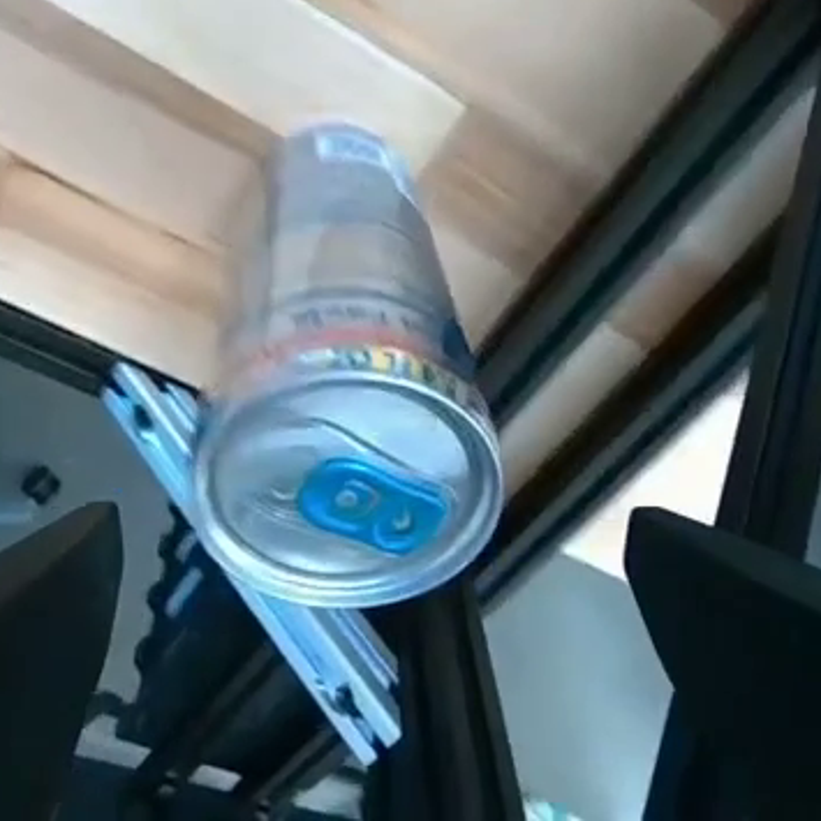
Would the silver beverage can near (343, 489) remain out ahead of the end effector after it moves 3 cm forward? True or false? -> false
